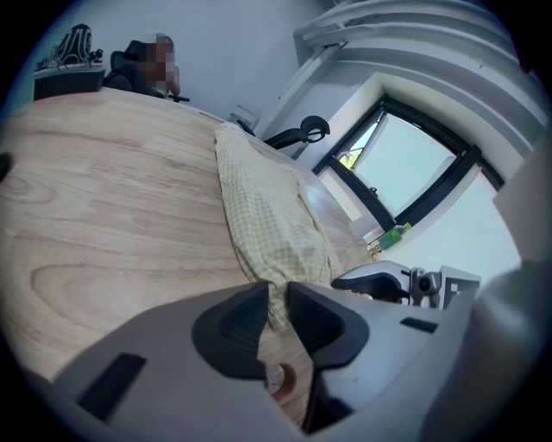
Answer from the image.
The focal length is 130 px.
Query: How far into the scene is the surface at <293, 158>, counting from the camera, in m?
Result: Estimated at 1.15 metres.
Query: From the camera's point of view, how much farther is the surface at <370, 235> than the surface at <241, 230>, in m?
Result: by 0.72 metres
Query: Depth estimate for the surface at <183, 229>, please. (in m)
Result: 0.11 metres.
Query: How far into the scene is the surface at <350, 182>, counting from the camera, in m?
Result: 0.99 metres.
Query: how far behind the pants at <267, 207>, depth-wise, is the surface at <350, 167>, in m?
Result: Looks like 1.13 metres.
Query: Say whether the surface at <285, 129> is located less than 0.9 metres from the camera that shot this. Return a boolean.
Result: false
Query: Say how far the surface at <285, 129> is from the pants at <267, 207>. (in m)
Result: 1.60 metres
